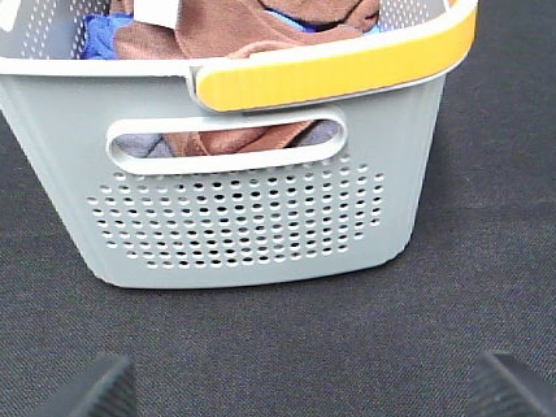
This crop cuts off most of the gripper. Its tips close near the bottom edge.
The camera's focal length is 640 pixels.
From the fingertips, how would one move along the gripper's axes to arrive at the small white tag seen at [156, 3]?
Options: 9 cm to the right / 6 cm down / 37 cm forward | 9 cm to the left / 6 cm down / 37 cm forward | 9 cm to the right / 6 cm up / 37 cm forward | 9 cm to the left / 6 cm up / 37 cm forward
9 cm to the left / 6 cm up / 37 cm forward
What's the distance to the grey perforated basket seen at [326, 208] from the camera position?
Options: 21 cm | 38 cm | 6 cm | 11 cm
38 cm
Sideways move to line up with the grey perforated basket seen at [326, 208], please.
2 cm to the right.
